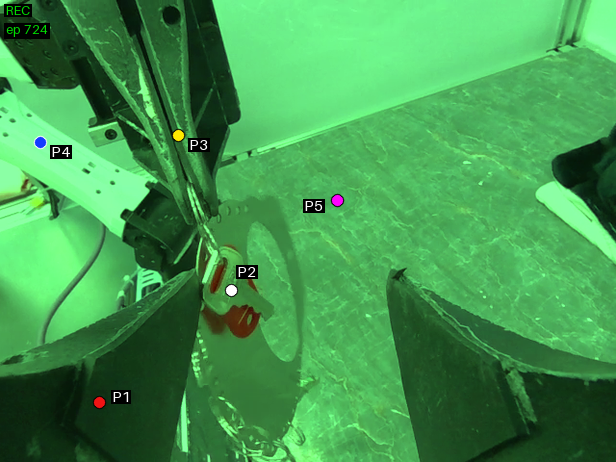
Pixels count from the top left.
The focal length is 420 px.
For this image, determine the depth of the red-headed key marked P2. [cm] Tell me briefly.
Roughly 16.8cm.
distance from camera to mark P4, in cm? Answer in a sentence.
It's roughly 44.1cm from the lens.
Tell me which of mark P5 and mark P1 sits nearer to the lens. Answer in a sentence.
Mark P1 is closer.
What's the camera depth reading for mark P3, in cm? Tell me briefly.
Around 15.8cm.
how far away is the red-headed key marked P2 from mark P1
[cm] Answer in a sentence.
It comes to 9.7cm.
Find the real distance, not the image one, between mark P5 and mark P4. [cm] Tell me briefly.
About 38.0cm.
